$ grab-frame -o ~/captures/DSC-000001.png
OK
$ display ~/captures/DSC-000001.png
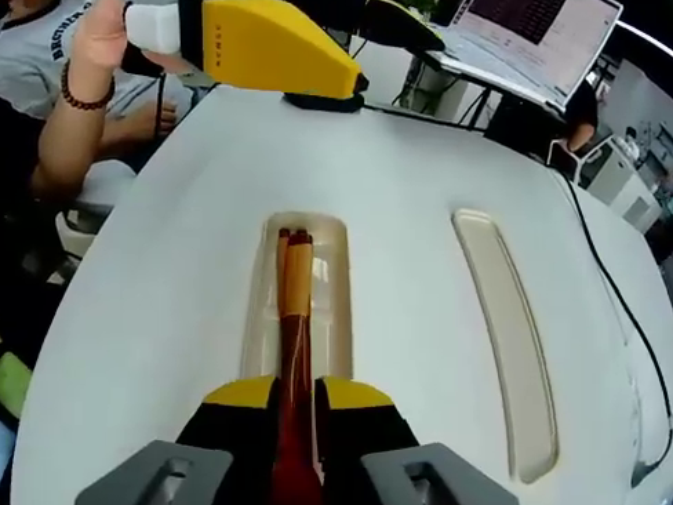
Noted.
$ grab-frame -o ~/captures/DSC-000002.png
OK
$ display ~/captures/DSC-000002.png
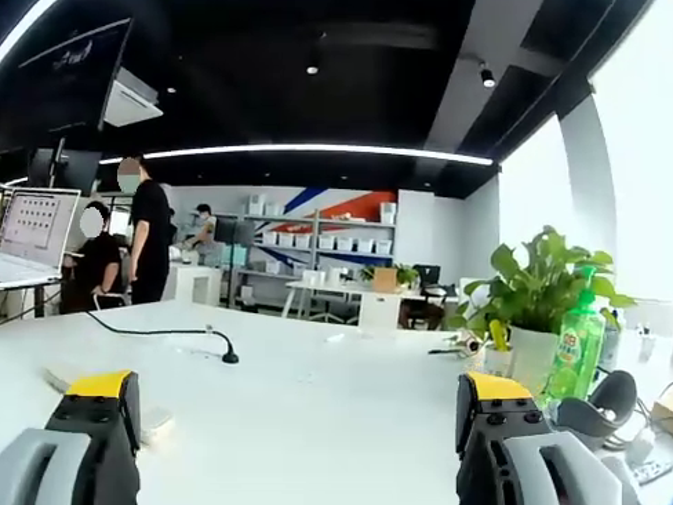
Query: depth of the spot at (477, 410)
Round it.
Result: 0.08m
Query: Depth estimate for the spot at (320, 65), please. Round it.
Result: 2.49m
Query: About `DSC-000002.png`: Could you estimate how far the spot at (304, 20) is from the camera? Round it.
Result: 1.85m
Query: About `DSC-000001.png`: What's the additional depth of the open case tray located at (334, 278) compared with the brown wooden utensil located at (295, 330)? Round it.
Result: 0.04m
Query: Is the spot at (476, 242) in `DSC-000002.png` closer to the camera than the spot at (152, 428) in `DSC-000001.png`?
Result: Nope
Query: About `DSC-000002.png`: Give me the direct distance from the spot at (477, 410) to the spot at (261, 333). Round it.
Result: 0.85m
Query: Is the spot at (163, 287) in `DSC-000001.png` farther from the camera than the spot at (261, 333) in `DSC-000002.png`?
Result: Nope
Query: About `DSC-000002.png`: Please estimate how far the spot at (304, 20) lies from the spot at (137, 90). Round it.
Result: 1.90m
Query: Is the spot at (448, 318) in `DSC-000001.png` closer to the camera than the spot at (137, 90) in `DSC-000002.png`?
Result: Yep
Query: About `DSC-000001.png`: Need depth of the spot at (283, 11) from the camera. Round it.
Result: 0.05m
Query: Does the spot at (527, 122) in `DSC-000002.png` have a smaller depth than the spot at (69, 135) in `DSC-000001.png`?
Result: Nope
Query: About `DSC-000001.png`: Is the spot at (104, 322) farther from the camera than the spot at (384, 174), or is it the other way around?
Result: The spot at (384, 174)
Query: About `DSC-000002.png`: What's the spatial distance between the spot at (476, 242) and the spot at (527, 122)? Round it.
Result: 2.37m
